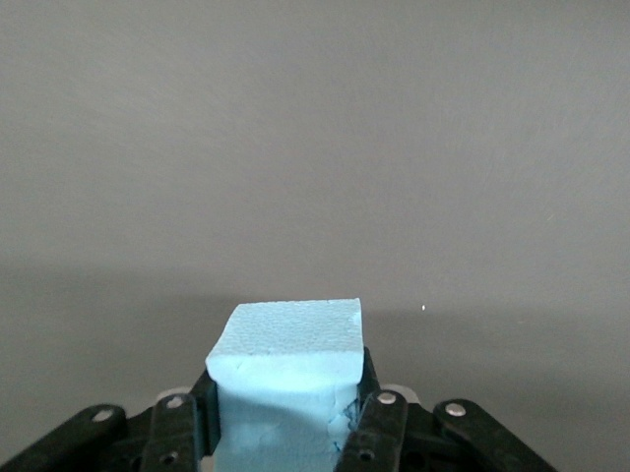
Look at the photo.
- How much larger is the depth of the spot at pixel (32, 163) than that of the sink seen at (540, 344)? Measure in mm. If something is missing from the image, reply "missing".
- missing
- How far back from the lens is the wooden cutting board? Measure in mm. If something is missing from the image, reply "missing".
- missing
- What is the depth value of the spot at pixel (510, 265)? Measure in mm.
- 289 mm
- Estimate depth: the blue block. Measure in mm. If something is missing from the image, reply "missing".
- 127 mm
